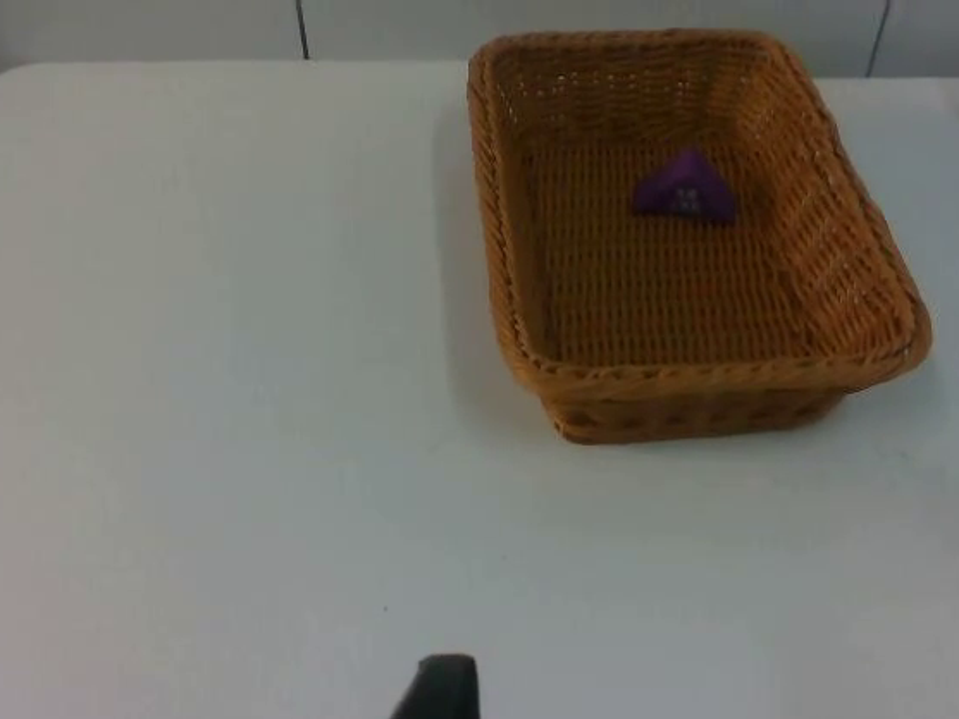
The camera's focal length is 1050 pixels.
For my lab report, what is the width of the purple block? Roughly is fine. 5 cm.
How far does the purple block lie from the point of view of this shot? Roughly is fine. 62 cm.
